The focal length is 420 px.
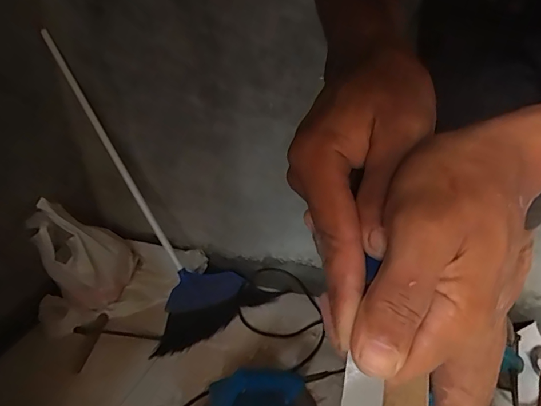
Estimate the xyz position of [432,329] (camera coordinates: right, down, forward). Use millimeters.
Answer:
(67, 52, 174)

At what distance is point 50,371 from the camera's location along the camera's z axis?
0.992 metres

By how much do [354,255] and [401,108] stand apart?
0.074 metres

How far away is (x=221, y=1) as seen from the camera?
0.914 meters

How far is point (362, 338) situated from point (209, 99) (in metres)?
0.961

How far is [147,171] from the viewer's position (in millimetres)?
1163

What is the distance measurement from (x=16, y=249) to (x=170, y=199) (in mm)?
422

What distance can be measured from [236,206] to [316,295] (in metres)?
0.342

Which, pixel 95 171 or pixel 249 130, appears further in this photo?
pixel 95 171

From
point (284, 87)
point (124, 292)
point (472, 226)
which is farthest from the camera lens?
point (124, 292)

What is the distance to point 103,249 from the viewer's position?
115.3 cm

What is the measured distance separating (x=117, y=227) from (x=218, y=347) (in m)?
0.532

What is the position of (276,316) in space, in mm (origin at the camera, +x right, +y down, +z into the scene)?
(16, 304, 1125)

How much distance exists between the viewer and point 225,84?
98.5cm

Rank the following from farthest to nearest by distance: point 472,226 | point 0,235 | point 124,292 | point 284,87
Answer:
point 124,292 → point 0,235 → point 284,87 → point 472,226

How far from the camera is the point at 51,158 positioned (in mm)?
1297

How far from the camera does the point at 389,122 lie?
201mm

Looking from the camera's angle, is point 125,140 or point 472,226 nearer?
point 472,226

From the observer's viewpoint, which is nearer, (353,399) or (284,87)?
(353,399)

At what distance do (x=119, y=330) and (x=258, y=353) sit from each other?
379 millimetres

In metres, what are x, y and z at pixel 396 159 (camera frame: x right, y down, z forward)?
(0.059, -0.020, 0.199)

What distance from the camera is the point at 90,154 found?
4.413ft

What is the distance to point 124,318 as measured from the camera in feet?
3.771
